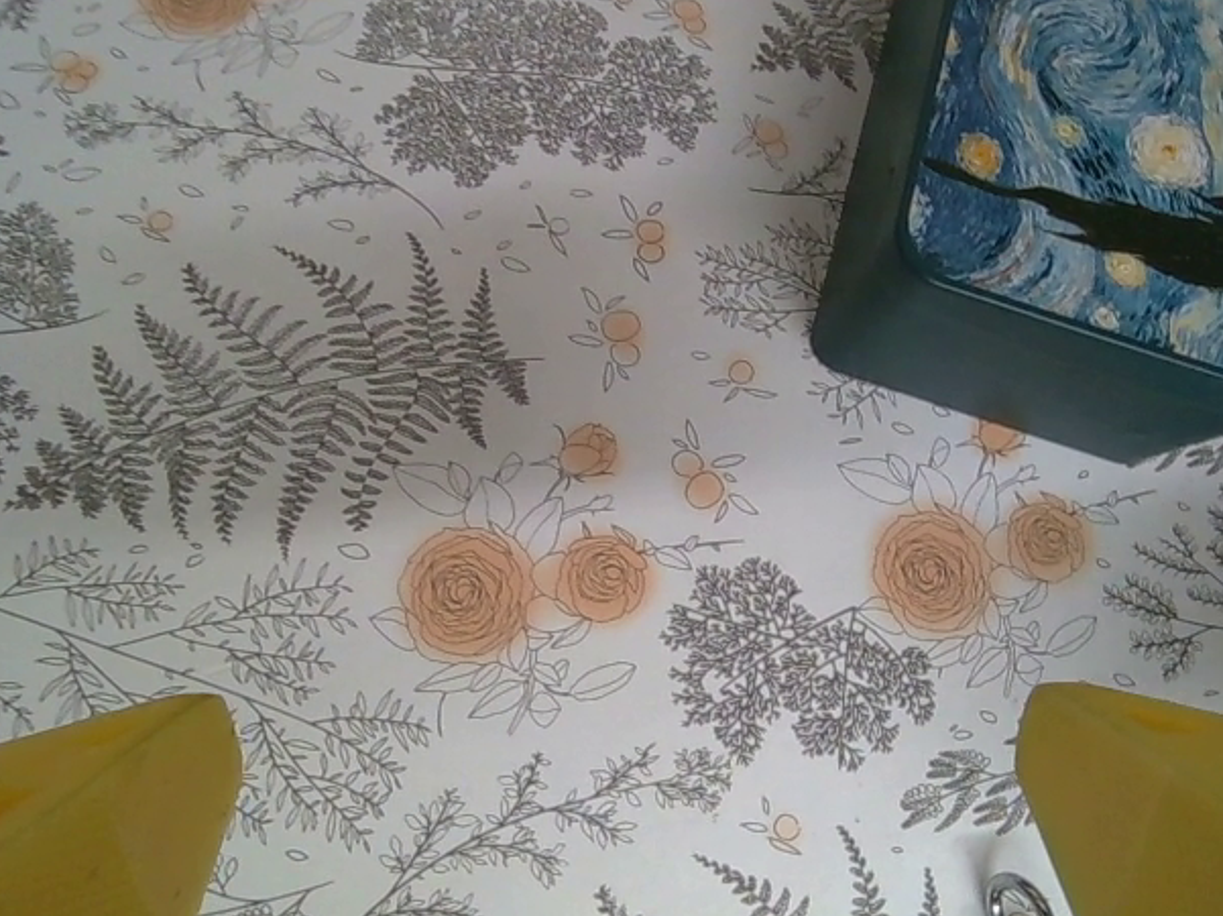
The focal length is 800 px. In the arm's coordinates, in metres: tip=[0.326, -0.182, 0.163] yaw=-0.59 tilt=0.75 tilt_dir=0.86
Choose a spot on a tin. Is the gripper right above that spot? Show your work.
Tin: at (1057, 212)
Spot straight below the gripper: (570, 696)
Offset right in the picture: about 0.122 m
Offset up in the picture: about 0.119 m
Picture right, in the arm's axes = (cos(yaw), sin(yaw)) = (cos(-0.59), sin(-0.59)) = (0.831, -0.556)
Picture up, in the arm's axes = (-sin(yaw), cos(yaw)) = (0.556, 0.831)
Move = offset right * picture right + offset up * picture up = 0.122 * (0.831, -0.556) + 0.119 * (0.556, 0.831) = (0.168, 0.031) m
Target = tip + move = (0.326, -0.182) + (0.168, 0.031) = (0.494, -0.151) m
Length of the move = sqrt(0.168^2 + 0.031^2) = 0.171 m
Lined up (within 0.02 m)? 0.171 >= 0.02, so no
